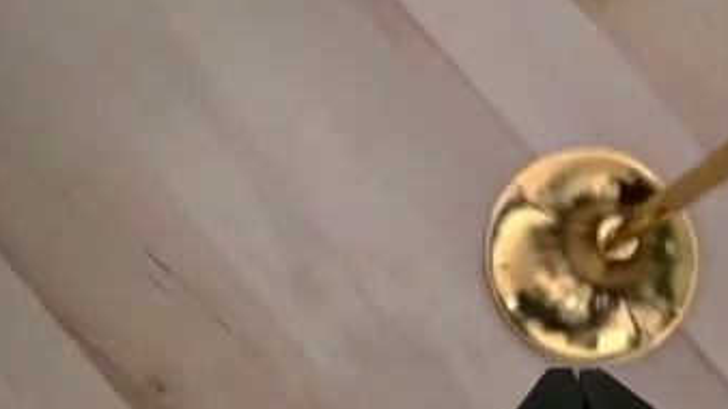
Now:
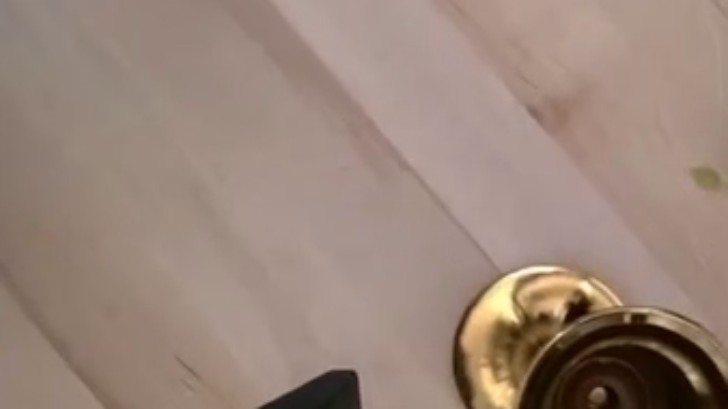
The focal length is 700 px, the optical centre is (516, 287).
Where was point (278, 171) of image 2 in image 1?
[281, 38]
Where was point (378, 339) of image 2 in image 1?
[395, 228]
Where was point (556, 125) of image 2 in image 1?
[595, 7]
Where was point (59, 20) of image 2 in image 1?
out of view
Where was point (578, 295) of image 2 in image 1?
[627, 183]
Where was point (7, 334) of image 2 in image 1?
out of view
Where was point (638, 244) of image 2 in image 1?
[687, 136]
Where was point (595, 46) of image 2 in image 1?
out of view
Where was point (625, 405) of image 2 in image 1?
moved
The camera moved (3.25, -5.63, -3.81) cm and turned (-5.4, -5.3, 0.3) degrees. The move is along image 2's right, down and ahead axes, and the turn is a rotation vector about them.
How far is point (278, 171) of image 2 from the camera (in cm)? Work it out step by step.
Match in image 1: (281, 38)
Lens distortion: small
With the camera's turn undone = (281, 38) rotated by (5.4, 5.3, -0.3) degrees = (342, -30)
Disparity in y = -30 − 171 = -201 px
Pixels from centre = -30 − 287 = -317 px
Depth = (focal length × move down − pixels from centre × move ahead) ÷ disparity = (700 × (-5.63) − (-317) × (-3.81)) ÷ (-201) = (-3941 − 1207.77) ÷ (-201) = -5148.77 ÷ (-201) = 25.6 cm
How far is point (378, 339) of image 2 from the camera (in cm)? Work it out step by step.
Match in image 1: (395, 228)
Lens distortion: small
With the camera's turn undone = (395, 228) rotated by (5.4, 5.3, -0.3) degrees = (459, 162)
Disparity in y = 162 − 339 = -177 px
Pixels from centre = 162 − 287 = -125 px
Depth = (focal length × move down − pixels from centre × move ahead) ÷ disparity = (700 × (-5.63) − (-125) × (-3.81)) ÷ (-177) = (-3941 − 476.25) ÷ (-177) = -4417.25 ÷ (-177) = 25.0 cm
